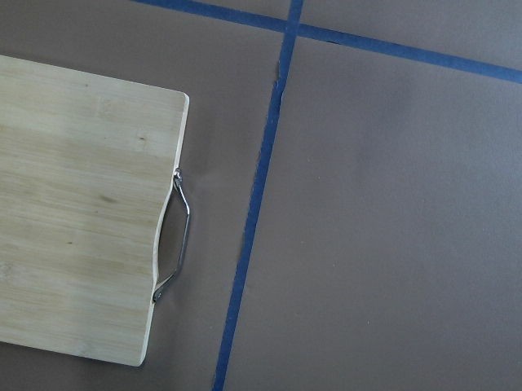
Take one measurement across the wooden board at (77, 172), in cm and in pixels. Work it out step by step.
Physical size ≈ 24.1 cm
Edge pixels: (47, 348), (95, 75)
Apparent size = √((95 - 47)² + (348 - 75)²) = 277 px
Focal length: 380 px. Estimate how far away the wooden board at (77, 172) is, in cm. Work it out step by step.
Distance = focal length × physical size / apparent size = 380 × 24.1 / 277 = 33.1 cm
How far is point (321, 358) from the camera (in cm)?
34.7
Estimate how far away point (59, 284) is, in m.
0.326
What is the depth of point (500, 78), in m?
0.326
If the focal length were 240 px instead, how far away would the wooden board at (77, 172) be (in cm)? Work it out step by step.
Distance = focal length × physical size / apparent size = 240 × 24.1 / 277 = 20.9 cm
